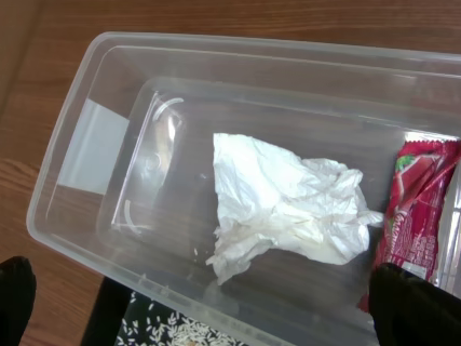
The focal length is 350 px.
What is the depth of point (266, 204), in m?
0.278
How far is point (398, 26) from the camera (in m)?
0.311
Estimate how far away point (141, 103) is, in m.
0.379
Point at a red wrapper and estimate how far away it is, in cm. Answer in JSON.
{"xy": [426, 158], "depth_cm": 25.7}
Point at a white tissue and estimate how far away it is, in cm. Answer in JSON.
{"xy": [293, 209], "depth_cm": 27.0}
